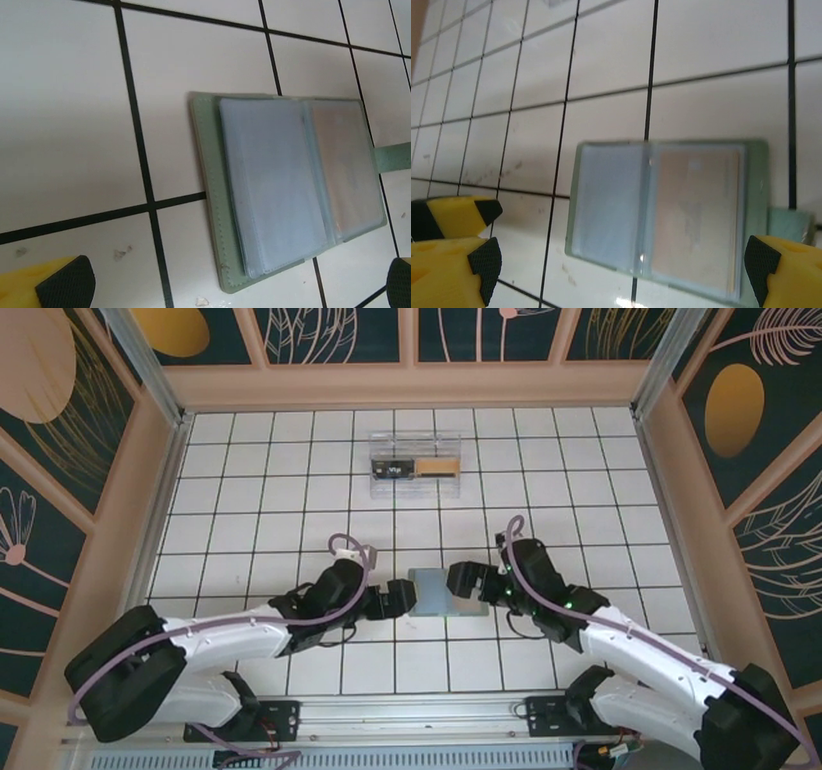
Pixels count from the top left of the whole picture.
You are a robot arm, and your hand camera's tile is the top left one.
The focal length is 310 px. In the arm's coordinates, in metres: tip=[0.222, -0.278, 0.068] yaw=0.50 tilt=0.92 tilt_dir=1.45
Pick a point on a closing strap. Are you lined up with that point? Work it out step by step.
Closing strap: at (409, 155)
Where the gripper would land, going straight down: (159, 258)
Offset right in the picture ≈ 0.190 m
Offset up in the picture ≈ 0.072 m
Picture right, in the arm's axes = (cos(yaw), sin(yaw)) = (cos(0.50), sin(0.50)) = (0.878, 0.479)
Picture up, in the arm's axes = (-sin(yaw), cos(yaw)) = (-0.479, 0.878)
Move = offset right * picture right + offset up * picture up = 0.190 * (0.878, 0.479) + 0.072 * (-0.479, 0.878) = (0.132, 0.154) m
Goal = tip + move = (0.222, -0.278) + (0.132, 0.154) = (0.354, -0.124) m
Length of the move = sqrt(0.132^2 + 0.154^2) = 0.203 m
Lined up (within 0.02 m)? 0.203 >= 0.02, so no
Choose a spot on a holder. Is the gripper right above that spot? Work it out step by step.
Holder: at (299, 189)
Where the gripper would land, going straight down: (159, 258)
Offset right in the picture ≈ 0.085 m
Offset up in the picture ≈ 0.038 m
Picture right, in the arm's axes = (cos(yaw), sin(yaw)) = (cos(0.50), sin(0.50)) = (0.878, 0.479)
Picture up, in the arm's axes = (-sin(yaw), cos(yaw)) = (-0.479, 0.878)
Move = offset right * picture right + offset up * picture up = 0.085 * (0.878, 0.479) + 0.038 * (-0.479, 0.878) = (0.056, 0.074) m
Goal = tip + move = (0.222, -0.278) + (0.056, 0.074) = (0.278, -0.204) m
Length of the move = sqrt(0.056^2 + 0.074^2) = 0.093 m
Lined up (within 0.02 m)? 0.093 >= 0.02, so no
